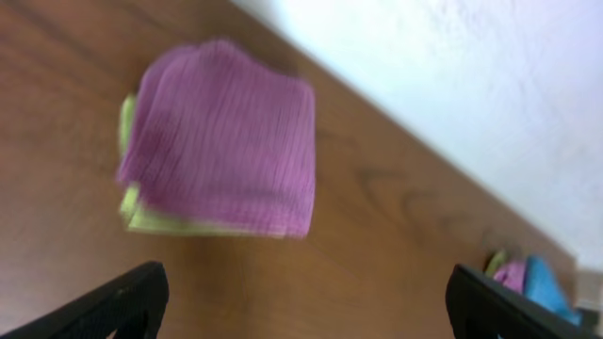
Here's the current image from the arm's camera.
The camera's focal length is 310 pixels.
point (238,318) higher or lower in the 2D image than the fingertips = Lower.
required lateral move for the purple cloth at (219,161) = Left.
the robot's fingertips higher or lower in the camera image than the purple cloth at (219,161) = Lower.
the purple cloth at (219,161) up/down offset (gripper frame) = 2.4 cm down.
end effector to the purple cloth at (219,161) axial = 14.1 cm.
